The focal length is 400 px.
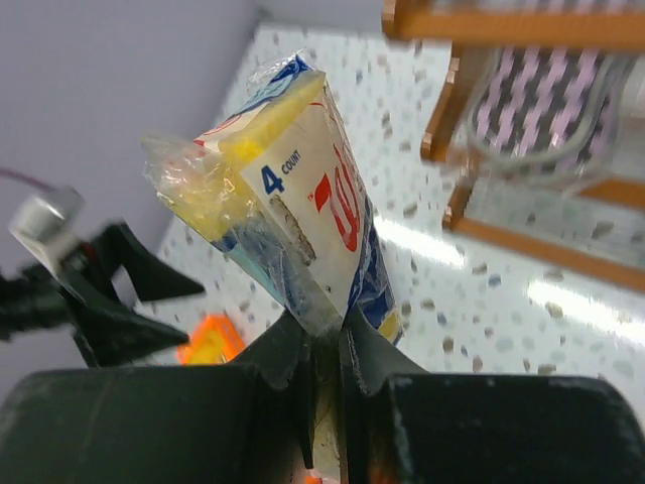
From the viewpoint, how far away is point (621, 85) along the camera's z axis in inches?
11.67

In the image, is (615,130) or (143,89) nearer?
(615,130)

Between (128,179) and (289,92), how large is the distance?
29.88 inches

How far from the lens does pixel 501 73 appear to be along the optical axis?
0.316 metres

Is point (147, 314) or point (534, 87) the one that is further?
point (147, 314)

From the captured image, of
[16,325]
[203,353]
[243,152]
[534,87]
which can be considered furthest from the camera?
[203,353]

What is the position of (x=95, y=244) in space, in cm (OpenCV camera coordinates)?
(-23.5, -0.4, 39.3)

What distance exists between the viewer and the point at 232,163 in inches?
4.03

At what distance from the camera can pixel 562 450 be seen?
0.030m

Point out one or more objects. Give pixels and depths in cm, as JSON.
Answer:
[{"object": "blue label", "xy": [292, 192], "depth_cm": 11.6}]

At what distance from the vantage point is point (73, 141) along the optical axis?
67.9 centimetres

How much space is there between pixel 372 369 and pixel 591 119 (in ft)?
0.967

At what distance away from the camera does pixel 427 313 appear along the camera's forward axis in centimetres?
52.2

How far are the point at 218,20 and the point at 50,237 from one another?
2.105 feet

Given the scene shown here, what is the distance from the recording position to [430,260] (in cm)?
53.4

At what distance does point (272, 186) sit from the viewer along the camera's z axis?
0.360 ft

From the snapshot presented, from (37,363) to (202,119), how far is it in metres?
0.594

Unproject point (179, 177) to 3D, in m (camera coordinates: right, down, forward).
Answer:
(-0.039, -0.018, 0.103)
